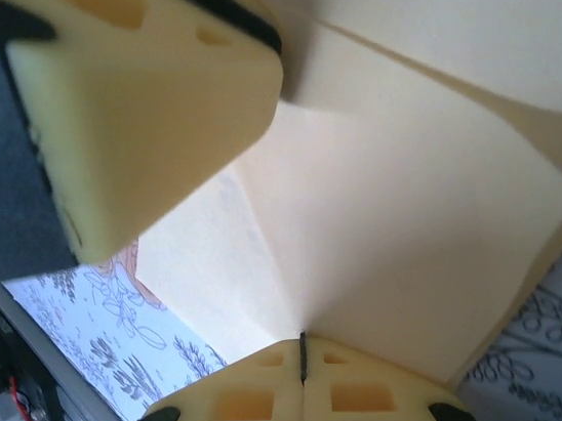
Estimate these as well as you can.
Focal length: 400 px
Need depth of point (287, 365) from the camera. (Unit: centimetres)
7.7 centimetres
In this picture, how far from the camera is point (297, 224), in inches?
3.4 inches
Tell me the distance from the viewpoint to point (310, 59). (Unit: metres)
0.071 metres
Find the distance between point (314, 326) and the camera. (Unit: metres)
0.092 metres
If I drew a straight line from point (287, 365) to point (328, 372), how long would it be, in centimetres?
0.8 centimetres
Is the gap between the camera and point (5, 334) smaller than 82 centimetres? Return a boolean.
true
